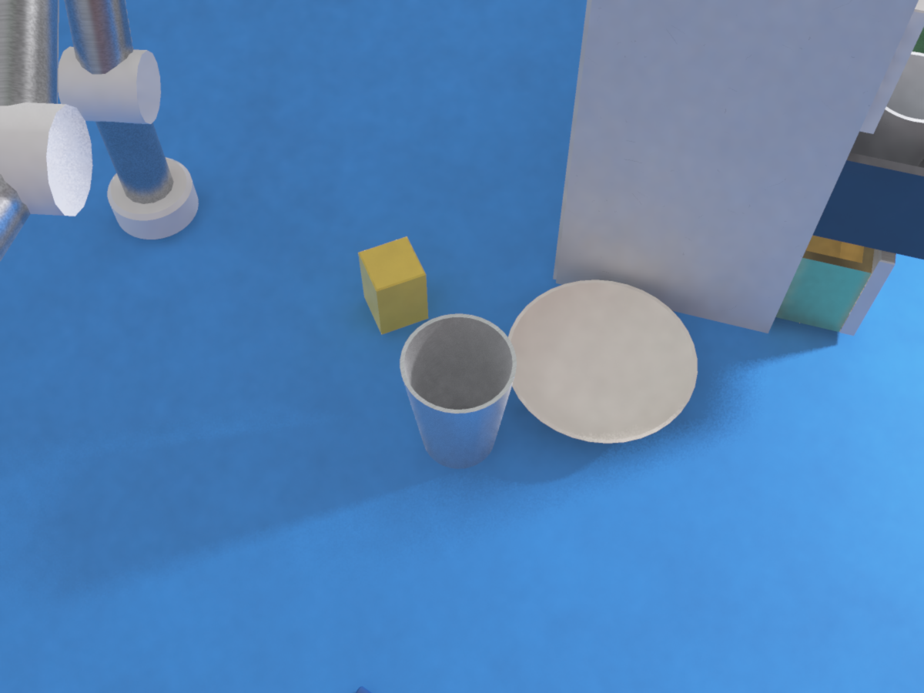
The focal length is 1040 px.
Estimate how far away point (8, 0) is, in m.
0.549
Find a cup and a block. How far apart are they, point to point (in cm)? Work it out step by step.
Cup: pixel (458, 380), depth ~ 83.1 cm
Block: pixel (394, 285), depth ~ 84.6 cm
Gap across the image ~ 9.3 cm
Depth gap = 84.6 - 83.1 = 1.5 cm
Straight-line distance = sqrt(gap across the image**2 + depth gap**2) = sqrt(9.3**2 + 1.5**2) = 9.4 cm
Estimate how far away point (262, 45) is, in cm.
109.1
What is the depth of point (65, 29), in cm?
110.5
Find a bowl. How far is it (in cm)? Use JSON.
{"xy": [602, 361], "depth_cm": 87.9}
